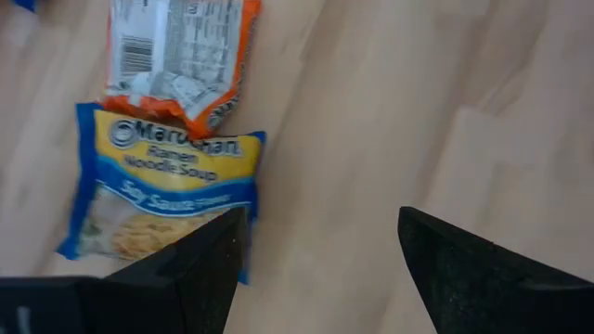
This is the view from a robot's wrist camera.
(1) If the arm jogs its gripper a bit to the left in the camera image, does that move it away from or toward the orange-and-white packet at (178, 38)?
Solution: toward
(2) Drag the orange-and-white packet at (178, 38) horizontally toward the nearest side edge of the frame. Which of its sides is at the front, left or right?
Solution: left
